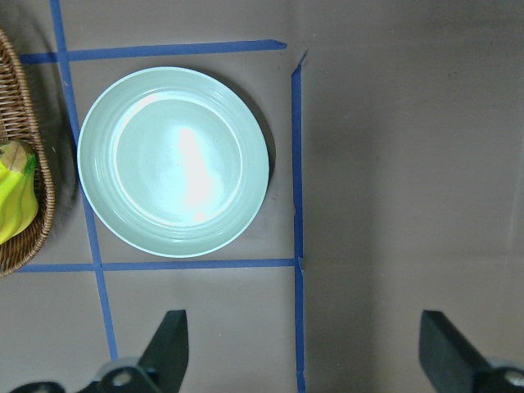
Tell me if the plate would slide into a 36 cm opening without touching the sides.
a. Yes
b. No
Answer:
a.
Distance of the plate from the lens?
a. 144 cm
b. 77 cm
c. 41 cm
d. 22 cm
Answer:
c.
